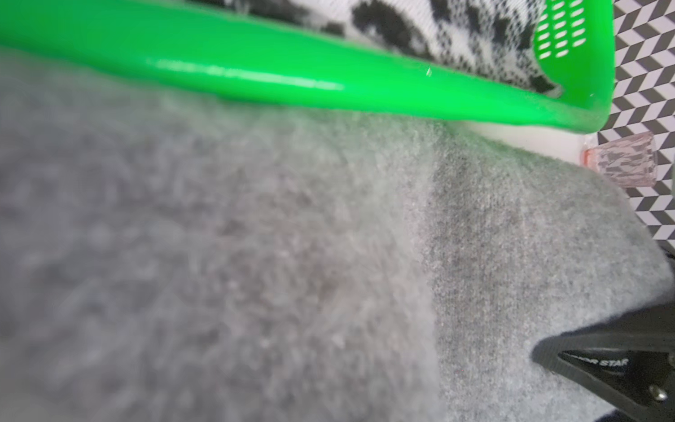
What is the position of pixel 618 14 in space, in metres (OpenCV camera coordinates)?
(0.468, -0.308, 0.479)

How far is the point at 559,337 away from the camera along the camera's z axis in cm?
15.2

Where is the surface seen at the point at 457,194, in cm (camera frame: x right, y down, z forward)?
(6.1, -0.8, 15.2)

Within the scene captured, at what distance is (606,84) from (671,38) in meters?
0.40

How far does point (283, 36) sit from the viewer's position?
7.5 centimetres

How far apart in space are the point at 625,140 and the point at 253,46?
566 millimetres

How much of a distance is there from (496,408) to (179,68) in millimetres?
189

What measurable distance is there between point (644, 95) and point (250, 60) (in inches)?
26.90

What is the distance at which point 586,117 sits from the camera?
0.19 m

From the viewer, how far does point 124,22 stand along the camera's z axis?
59 mm

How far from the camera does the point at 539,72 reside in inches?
9.47

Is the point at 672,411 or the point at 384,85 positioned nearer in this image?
the point at 384,85

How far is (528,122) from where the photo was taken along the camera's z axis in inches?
6.02

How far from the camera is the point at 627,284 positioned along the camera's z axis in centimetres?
15.5

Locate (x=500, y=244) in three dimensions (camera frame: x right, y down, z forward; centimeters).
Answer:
(8.3, 1.6, 15.3)

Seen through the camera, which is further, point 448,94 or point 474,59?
point 474,59

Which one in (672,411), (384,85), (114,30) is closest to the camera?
(114,30)

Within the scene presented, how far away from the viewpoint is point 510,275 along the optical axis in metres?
0.15

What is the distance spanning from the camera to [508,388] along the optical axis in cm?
15.5

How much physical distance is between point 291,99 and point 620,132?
67.4 cm

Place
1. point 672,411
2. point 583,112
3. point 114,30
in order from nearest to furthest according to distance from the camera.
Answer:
point 114,30 → point 672,411 → point 583,112

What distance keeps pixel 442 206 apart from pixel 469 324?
2.14 inches

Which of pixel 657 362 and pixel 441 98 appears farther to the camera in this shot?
pixel 657 362
